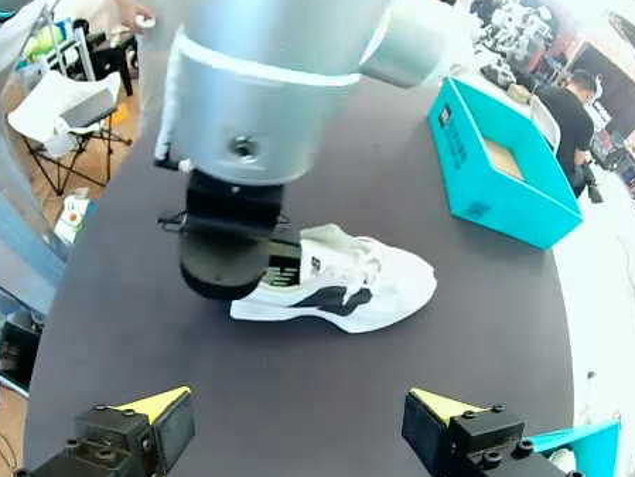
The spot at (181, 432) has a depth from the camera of 8.4 cm.
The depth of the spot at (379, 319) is 36.2 cm.
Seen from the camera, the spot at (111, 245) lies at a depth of 38.3 cm.
